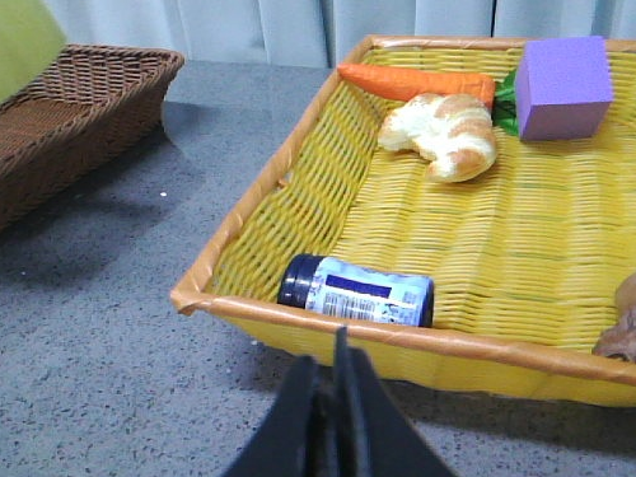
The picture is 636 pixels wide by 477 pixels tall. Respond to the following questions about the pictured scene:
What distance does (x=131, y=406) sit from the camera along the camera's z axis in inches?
13.31

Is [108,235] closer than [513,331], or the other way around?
[513,331]

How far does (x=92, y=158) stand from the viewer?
55.3 centimetres

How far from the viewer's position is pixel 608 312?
361 mm

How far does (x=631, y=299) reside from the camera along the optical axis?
33.1cm

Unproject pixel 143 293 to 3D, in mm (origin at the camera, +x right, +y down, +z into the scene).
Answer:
(-117, 36, 420)

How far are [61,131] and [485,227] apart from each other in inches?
12.88

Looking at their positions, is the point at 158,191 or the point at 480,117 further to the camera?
the point at 158,191

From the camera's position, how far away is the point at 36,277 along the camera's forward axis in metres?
0.441

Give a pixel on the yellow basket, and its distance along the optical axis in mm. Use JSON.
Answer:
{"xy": [298, 181], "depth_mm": 442}

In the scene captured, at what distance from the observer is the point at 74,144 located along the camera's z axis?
1.682 feet

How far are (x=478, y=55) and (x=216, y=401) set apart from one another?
389 millimetres

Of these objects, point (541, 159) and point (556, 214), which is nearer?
point (556, 214)

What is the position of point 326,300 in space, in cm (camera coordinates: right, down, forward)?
(0.4, 3.2, 32.2)

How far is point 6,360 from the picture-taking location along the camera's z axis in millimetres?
373

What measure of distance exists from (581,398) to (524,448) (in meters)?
0.036

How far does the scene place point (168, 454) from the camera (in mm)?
311

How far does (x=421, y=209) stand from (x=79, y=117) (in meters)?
0.286
